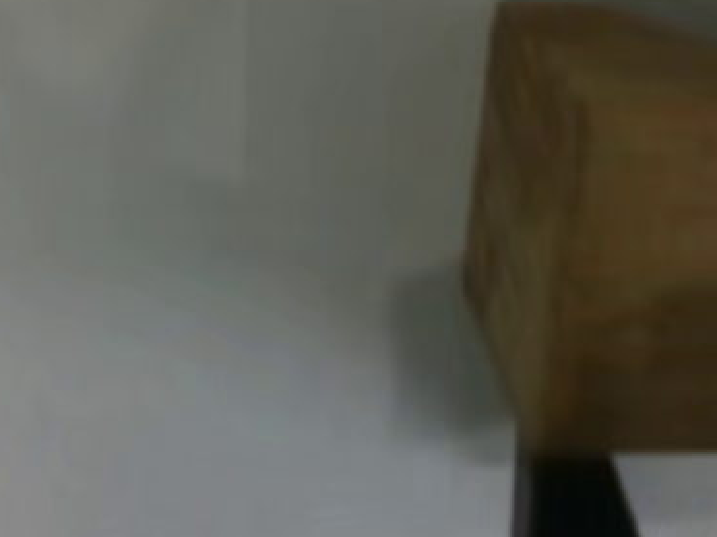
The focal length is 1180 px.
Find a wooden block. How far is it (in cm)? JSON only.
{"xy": [688, 198], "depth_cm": 9.5}
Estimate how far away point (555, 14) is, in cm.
11.7
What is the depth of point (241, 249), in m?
0.12
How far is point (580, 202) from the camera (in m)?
0.10
